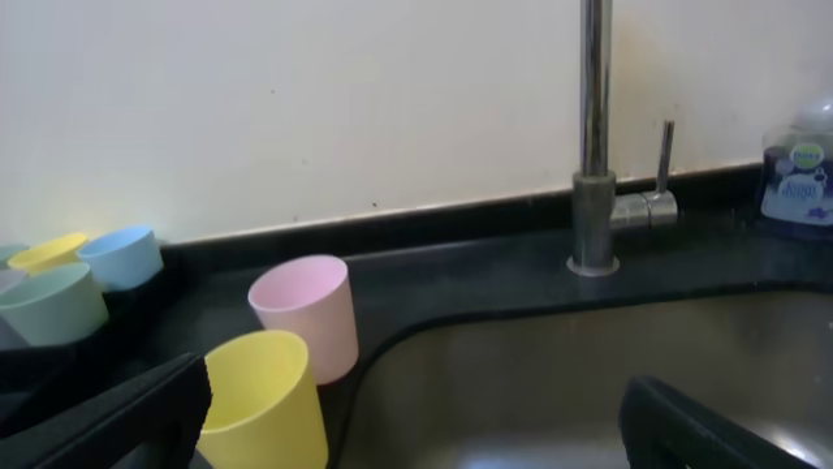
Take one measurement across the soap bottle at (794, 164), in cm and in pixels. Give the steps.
True size ≈ 11.0 cm
Endpoints: (794, 116), (794, 236)
Size in pixels = 236 − 116 = 120 px
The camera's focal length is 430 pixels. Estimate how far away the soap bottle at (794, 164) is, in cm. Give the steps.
Distance from the camera = focal length × true size / size in pixels = 430 × 11.0 / 120 = 39.4 cm
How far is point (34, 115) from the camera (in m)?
0.483
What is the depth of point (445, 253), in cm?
47.9
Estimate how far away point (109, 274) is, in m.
0.464
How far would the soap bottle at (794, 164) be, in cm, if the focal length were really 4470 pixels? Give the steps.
Distance from the camera = focal length × true size / size in pixels = 4470 × 11.0 / 120 = 409.8 cm
